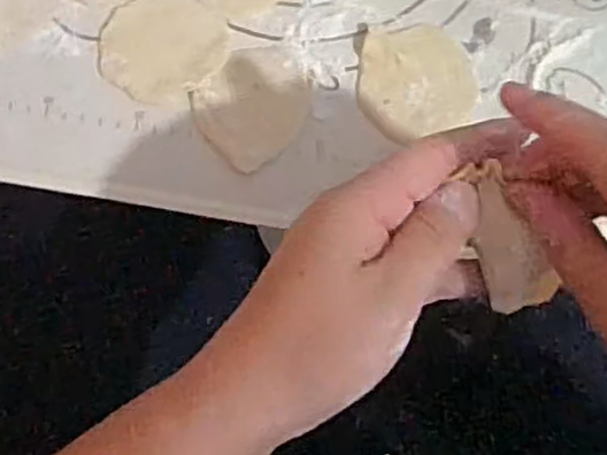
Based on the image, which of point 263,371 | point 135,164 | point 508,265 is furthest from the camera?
point 135,164

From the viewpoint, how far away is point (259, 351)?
0.263 m

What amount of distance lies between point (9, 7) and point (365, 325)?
272 millimetres

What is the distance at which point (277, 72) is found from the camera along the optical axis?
408 mm

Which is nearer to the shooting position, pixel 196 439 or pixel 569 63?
pixel 196 439

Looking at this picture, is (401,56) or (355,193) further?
(401,56)

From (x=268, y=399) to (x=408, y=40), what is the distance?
23.0 centimetres

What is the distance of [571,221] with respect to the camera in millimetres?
276

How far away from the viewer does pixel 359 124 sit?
1.348 ft

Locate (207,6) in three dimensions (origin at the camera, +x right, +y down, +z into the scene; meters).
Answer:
(-0.053, -0.121, 0.411)

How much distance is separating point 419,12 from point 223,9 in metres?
0.108

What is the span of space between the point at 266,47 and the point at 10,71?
0.450 ft

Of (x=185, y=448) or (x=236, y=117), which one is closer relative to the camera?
(x=185, y=448)

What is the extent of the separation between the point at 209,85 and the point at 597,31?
21.5 centimetres

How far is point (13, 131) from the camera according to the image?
39.6 cm

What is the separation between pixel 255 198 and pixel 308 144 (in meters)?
0.040

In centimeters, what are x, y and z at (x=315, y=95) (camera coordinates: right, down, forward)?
(0.6, -7.0, 40.9)

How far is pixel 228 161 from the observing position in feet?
1.322

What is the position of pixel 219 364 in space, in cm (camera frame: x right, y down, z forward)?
(-2.9, 4.5, 26.9)

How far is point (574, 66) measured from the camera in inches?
16.62

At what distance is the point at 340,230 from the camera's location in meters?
0.267

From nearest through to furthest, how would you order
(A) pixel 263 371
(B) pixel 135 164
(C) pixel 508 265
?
(A) pixel 263 371 → (C) pixel 508 265 → (B) pixel 135 164

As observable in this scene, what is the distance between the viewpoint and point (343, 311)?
260 mm
